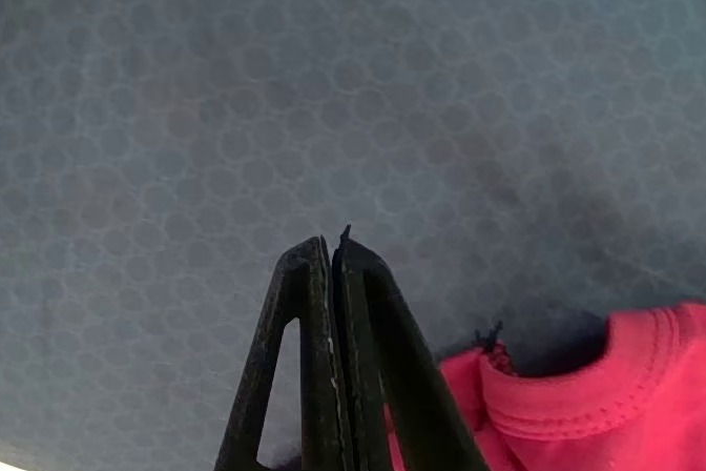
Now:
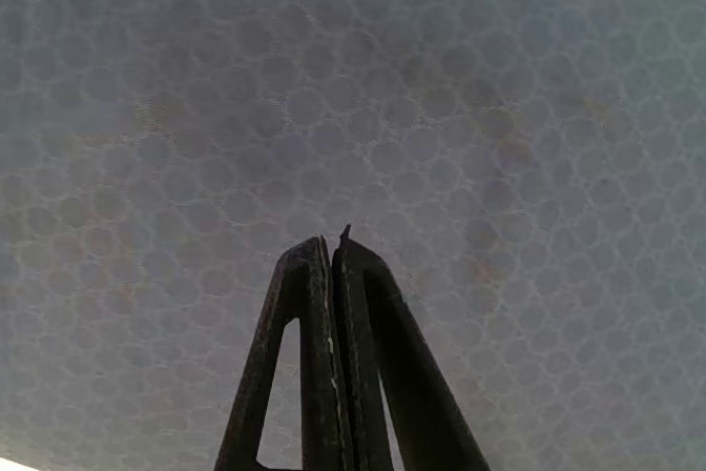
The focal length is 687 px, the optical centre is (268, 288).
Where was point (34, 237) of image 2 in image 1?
[78, 263]
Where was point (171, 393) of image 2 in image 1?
[194, 406]
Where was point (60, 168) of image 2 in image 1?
[105, 203]
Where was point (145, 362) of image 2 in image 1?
[172, 377]
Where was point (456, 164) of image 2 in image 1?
[453, 205]
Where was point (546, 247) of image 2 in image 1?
[531, 277]
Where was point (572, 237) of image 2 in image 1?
[553, 268]
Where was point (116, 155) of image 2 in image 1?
[156, 192]
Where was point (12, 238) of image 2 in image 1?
[57, 264]
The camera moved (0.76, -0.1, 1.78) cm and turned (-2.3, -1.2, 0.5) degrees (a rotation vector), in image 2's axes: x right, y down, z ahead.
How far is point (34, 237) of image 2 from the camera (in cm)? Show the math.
Same point in image 1: (78, 263)
Lens distortion: small
Without the rotation = (78, 263) rotated by (2.3, 1.2, -0.5) degrees = (93, 237)
Shift in x = 93 - 34 = 59 px
Pixels from centre = 93 - 268 = -175 px
Depth = (focal length · move right - pixels from centre · move ahead) / shift = (687 · 0.76 - (-175) · 1.78) / 59 = (522.12 - (-311.5)) / 59 = 833.62 / 59 = 14.1 cm
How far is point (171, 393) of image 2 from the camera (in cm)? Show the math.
Same point in image 1: (194, 406)
Lens distortion: small
Without the rotation = (194, 406) rotated by (2.3, 1.2, -0.5) degrees = (210, 378)
Shift in x = 210 - 171 = 39 px
Pixels from centre = 210 - 268 = -58 px
Depth = (focal length · move right - pixels from centre · move ahead) / shift = (687 · 0.76 - (-58) · 1.78) / 39 = (522.12 - (-103.24)) / 39 = 625.36 / 39 = 16.0 cm
